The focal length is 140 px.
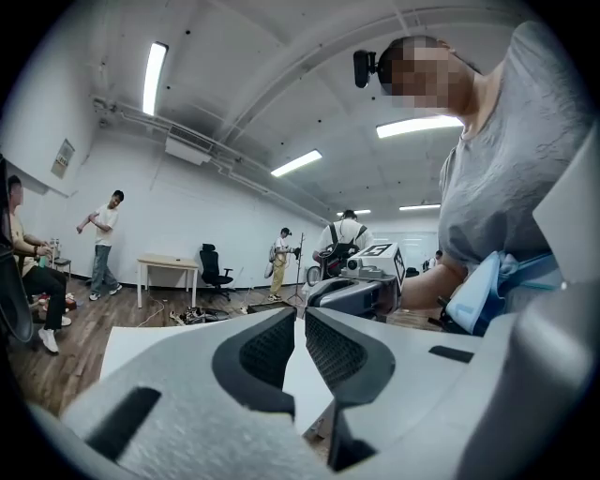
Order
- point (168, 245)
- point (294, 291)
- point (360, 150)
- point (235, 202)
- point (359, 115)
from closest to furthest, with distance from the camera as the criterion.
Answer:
point (359, 115) → point (168, 245) → point (360, 150) → point (235, 202) → point (294, 291)

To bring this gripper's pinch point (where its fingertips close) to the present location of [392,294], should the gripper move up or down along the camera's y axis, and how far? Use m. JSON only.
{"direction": "down", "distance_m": 0.028}

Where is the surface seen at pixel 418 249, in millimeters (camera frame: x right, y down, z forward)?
(4231, 413, 4165)

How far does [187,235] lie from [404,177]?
19.374 ft

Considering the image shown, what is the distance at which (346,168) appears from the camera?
11.878 ft

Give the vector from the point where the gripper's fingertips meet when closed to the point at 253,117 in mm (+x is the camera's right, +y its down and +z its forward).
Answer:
(-821, -2190, 1876)

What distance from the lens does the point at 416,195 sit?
416.5 centimetres

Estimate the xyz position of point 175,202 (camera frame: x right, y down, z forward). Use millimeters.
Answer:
(-2673, -784, 2431)

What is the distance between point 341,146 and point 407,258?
4304mm

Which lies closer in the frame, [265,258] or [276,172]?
[276,172]

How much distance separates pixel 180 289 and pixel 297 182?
180.05 inches

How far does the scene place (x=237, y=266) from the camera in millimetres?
3530

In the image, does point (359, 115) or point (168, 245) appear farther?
point (168, 245)

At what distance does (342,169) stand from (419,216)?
11.623 feet

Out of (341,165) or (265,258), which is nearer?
(341,165)

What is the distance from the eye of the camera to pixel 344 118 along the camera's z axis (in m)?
2.08

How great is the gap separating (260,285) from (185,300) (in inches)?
84.56

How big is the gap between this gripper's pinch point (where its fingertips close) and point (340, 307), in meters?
0.06

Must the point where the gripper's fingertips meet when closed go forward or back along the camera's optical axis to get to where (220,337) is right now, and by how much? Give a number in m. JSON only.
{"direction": "back", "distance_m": 0.060}

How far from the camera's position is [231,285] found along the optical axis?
3374 mm

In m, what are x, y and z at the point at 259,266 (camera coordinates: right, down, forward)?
(-1.185, 0.835, 4.014)

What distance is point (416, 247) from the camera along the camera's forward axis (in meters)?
4.21

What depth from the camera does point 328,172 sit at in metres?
3.98

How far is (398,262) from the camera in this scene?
210 millimetres

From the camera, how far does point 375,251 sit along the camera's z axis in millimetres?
238

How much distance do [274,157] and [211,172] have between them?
5.402ft

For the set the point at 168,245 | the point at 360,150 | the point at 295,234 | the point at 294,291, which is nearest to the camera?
the point at 168,245
